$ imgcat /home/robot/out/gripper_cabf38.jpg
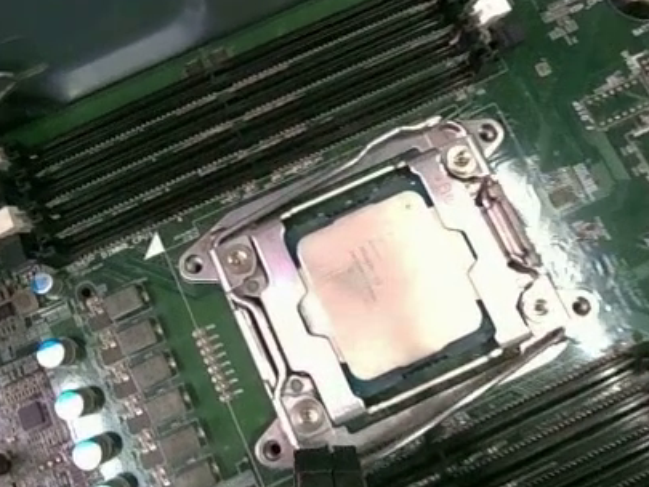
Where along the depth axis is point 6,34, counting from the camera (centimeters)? Depth: 15.7 centimeters.
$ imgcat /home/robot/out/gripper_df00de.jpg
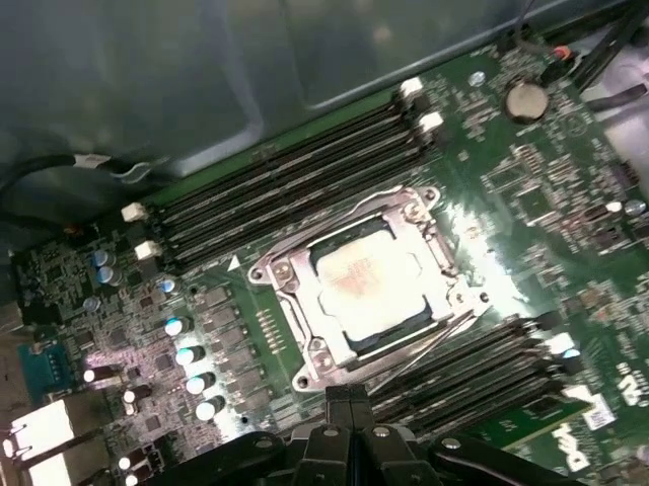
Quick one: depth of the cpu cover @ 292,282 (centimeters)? I'd estimate 19.2 centimeters.
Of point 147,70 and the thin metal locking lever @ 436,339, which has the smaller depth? That would be point 147,70.
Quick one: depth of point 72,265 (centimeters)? Approximately 20.4 centimeters.
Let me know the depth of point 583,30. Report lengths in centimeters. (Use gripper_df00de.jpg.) Its depth is about 23.0 centimeters.
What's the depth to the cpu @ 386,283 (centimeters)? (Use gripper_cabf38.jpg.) It's about 17.4 centimeters away.
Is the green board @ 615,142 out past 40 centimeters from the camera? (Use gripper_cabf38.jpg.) nope
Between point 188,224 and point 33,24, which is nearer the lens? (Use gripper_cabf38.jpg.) Going with point 33,24.
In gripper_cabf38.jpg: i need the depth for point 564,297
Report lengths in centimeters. It's roughly 18.1 centimeters from the lens.
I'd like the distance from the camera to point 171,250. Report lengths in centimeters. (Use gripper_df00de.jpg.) I'd estimate 19.6 centimeters.
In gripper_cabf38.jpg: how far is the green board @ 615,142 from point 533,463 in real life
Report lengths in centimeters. I'd say 9.5 centimeters.
